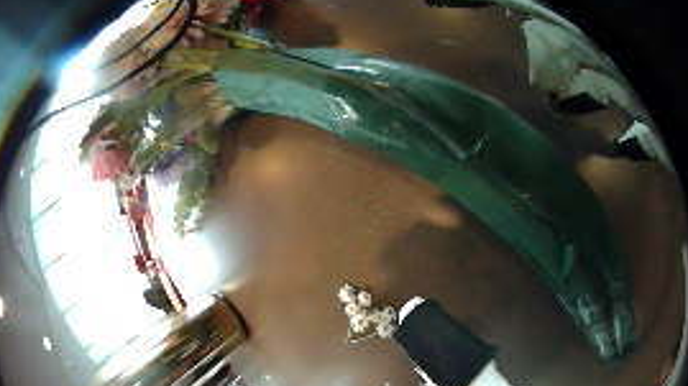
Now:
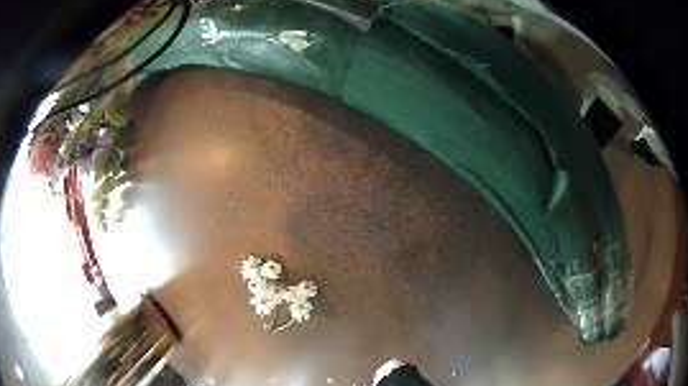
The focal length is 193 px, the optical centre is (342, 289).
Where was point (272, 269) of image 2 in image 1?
[366, 298]
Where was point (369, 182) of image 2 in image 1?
[447, 245]
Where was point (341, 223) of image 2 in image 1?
[423, 271]
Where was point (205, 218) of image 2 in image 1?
[306, 249]
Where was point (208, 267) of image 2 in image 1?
[300, 285]
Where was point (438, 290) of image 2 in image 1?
[488, 323]
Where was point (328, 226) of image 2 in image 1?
[413, 271]
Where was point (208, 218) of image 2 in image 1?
[308, 250]
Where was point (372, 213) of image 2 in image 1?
[447, 266]
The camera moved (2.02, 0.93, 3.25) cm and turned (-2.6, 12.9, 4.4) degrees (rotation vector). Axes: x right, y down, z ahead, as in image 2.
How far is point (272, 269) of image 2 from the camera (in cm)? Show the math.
Same point in image 1: (366, 298)
Lens distortion: small
Without the rotation = (366, 298) rotated by (2.6, -12.9, -4.4) degrees = (323, 289)
Disparity in x = 323 − 272 = 51 px
Pixels from centre = 323 − 342 = -19 px
Depth = (focal length × move right − pixels from centre × move ahead) / disparity = (193 × 2.02 − (-19) × 3.25) / 51 = (389.86 − (-61.75)) / 51 = 451.61 / 51 = 8.9 cm
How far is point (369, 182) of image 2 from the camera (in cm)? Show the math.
Same point in image 1: (447, 245)
Lens distortion: too large to triangulate
Depth ≈ 6.4 cm
